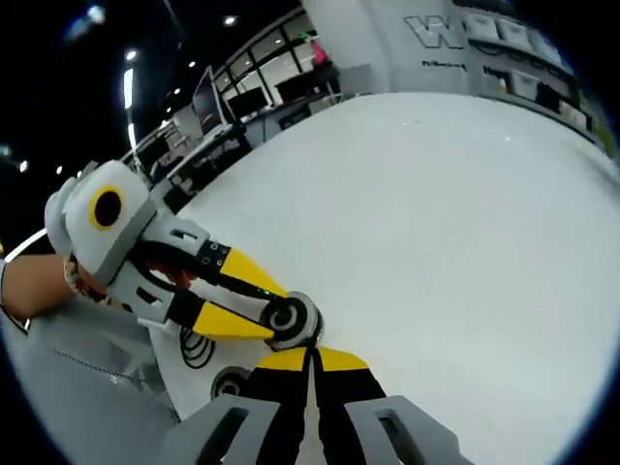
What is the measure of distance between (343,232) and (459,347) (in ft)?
0.447

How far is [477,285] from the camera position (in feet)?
0.340

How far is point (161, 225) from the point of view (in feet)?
0.411

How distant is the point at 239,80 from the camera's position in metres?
3.122

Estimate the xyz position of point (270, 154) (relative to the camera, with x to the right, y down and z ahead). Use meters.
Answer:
(-0.106, -0.233, 0.474)

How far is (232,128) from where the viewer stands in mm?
553

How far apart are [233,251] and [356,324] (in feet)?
0.308

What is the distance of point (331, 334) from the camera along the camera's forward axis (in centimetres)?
12.5

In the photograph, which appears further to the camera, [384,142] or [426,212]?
[384,142]

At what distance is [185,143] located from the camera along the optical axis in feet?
10.492

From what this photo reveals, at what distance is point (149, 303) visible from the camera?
0.101 m

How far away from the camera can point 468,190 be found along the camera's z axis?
6.40 inches

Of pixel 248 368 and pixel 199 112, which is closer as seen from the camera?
pixel 248 368

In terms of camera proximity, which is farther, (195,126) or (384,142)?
(195,126)

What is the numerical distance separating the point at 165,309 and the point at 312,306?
95 mm

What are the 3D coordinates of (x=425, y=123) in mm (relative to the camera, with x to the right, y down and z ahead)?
(238, -259, 325)

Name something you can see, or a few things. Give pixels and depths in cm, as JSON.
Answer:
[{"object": "held wheel", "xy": [290, 317], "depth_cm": 12.2}]

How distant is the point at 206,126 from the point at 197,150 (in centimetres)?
21.9
